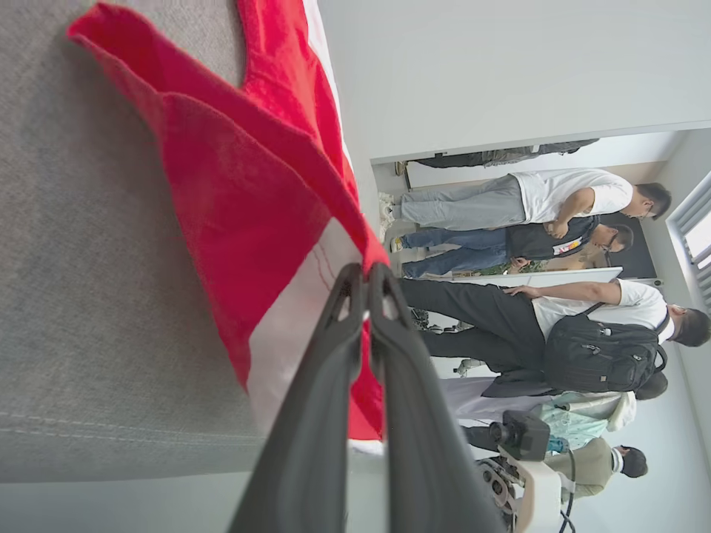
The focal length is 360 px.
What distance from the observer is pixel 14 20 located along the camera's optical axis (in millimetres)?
103

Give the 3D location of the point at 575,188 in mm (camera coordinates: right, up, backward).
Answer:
(1057, 376, -1728)

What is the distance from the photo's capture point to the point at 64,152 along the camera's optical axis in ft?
0.404

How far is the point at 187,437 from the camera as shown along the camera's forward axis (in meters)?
0.217

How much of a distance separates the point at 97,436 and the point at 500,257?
7.444ft

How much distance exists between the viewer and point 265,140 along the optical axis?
13.1 centimetres

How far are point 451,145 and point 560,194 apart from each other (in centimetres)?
112.0

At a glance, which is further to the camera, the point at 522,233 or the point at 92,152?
the point at 522,233

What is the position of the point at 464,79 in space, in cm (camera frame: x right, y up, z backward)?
(23.3, 40.0, -76.1)

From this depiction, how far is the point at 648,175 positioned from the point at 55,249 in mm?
3966

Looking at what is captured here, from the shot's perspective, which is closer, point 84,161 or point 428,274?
point 84,161

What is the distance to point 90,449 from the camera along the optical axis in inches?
6.36

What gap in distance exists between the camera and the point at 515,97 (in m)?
0.775

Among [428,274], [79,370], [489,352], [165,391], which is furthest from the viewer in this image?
[428,274]

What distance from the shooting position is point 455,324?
188.9 centimetres

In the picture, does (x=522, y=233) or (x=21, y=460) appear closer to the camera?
(x=21, y=460)

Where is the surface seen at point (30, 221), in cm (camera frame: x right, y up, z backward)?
(-11.0, 1.5, -11.8)

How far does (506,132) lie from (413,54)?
0.972ft

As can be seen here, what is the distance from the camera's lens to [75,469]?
157 mm

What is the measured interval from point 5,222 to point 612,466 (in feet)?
8.693

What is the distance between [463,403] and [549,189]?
1152mm

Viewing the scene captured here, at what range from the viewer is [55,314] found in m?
0.132

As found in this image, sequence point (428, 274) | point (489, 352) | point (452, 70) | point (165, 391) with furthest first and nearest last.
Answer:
point (428, 274) > point (489, 352) > point (452, 70) > point (165, 391)
